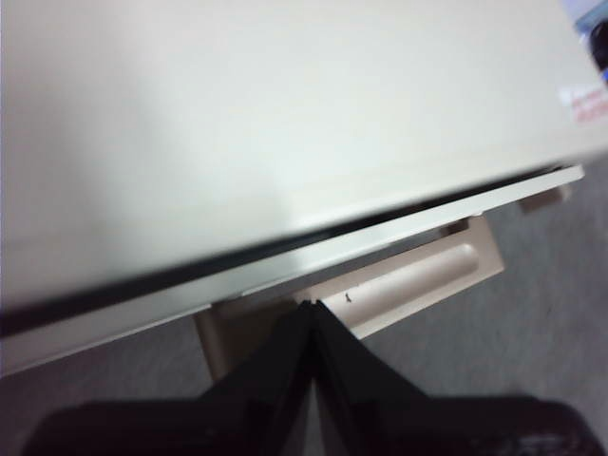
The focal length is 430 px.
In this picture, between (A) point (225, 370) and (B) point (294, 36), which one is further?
(B) point (294, 36)

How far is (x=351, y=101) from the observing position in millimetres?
146

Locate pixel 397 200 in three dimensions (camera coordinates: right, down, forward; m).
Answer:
(0.029, -0.009, 0.143)

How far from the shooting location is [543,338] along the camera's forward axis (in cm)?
45.0

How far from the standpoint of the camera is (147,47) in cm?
11.8

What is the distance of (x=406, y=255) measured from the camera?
156mm

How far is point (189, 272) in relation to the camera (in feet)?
0.364

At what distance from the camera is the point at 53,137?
0.333 ft

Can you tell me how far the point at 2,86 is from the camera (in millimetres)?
100

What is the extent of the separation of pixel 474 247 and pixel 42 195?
14.6cm

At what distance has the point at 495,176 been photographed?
16.8cm

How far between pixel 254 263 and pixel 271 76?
2.35 inches

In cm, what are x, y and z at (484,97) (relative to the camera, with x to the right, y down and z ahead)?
(7.1, -5.4, 17.9)

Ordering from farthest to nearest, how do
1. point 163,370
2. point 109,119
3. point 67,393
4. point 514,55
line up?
point 163,370 > point 67,393 > point 514,55 > point 109,119

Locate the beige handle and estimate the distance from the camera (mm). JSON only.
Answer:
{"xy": [418, 285], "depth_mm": 155}

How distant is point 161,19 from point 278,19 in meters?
0.038

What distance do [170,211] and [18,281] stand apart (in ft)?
0.115

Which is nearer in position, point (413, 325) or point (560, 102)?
point (560, 102)
